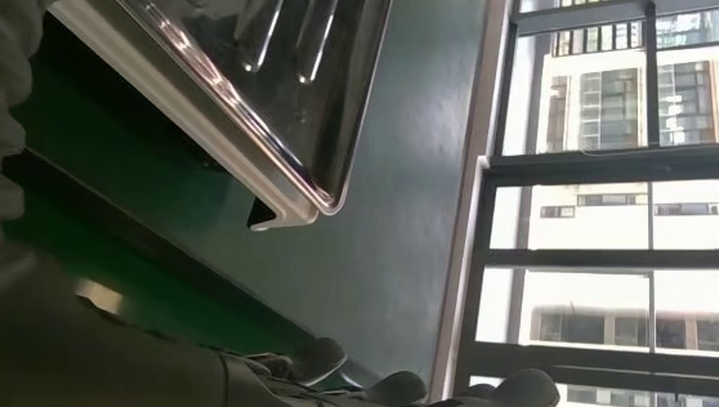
I want to know how far the tray @ <246, 83> is from the camera. Answer in cm. Digits only.
17.4
Need depth of the surface at <253, 37> from the camera. Answer in cm. Digits only.
17.7
Tell me the distance from the camera to the surface at <334, 186>. Answer in cm. Digits only.
20.9
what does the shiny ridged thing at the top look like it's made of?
It looks like polished metal, probably stainless steel.
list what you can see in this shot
A shiny metal tray on a pale base, a green floor, a wall, large dark-framed windows with buildings outside, and dark gripper parts along the edge.
how much behind the surface at <200, 81> is the surface at <249, 160>
Answer in cm. Digits only.
3.1
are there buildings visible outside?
Yes, through the windows.
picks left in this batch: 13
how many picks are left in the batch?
13 picks
